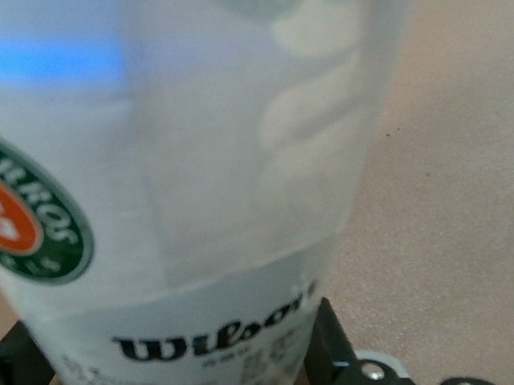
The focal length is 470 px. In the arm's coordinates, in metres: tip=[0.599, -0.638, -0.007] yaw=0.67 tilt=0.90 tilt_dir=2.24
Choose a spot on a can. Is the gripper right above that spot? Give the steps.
Can: pixel (186, 99)
Where the gripper would land: (185, 332)
Error right in the image ≈ 0.007 m
Error up in the image ≈ -0.020 m, after correcting for the viewing angle (in raw pixels, the point is above the landing spot)
Image right, in the arm's axes = (cos(yaw), sin(yaw)) = (cos(0.67), sin(0.67)) = (0.784, 0.621)
Image up, in the arm's axes = (-sin(yaw), cos(yaw)) = (-0.621, 0.784)
Move = error right × image right + error up × image up = 0.007 × (0.784, 0.621) + (-0.020) × (-0.621, 0.784) = (0.018, -0.011) m
Goal = tip + move = (0.599, -0.638) + (0.018, -0.011) = (0.617, -0.649) m
Distance to move = √(0.018² + (-0.011)²) = 0.021 m
Lined up (within 0.02 m)? 0.021 ≥ 0.02, so no
